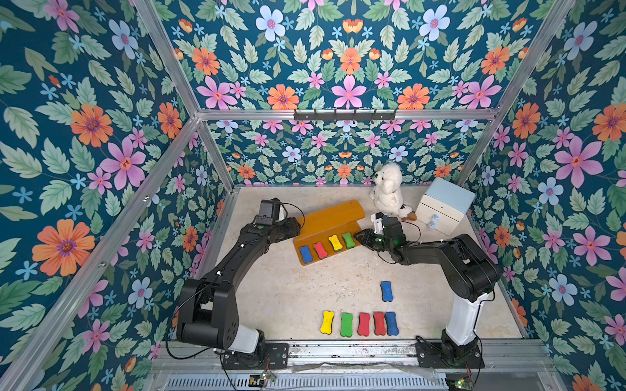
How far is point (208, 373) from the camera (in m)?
0.727
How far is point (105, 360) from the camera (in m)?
0.597
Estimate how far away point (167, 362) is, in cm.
74.3
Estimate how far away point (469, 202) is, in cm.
95.9
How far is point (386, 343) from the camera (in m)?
0.784
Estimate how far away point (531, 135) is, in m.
0.819
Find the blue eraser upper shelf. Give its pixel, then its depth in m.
(392, 328), 0.788 m
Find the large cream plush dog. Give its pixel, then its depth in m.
(387, 192), 0.990 m
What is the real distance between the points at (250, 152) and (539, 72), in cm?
113.2
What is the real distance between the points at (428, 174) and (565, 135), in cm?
55.6
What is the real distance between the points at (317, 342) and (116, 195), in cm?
72.3
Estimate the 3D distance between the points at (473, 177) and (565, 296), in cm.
60.2
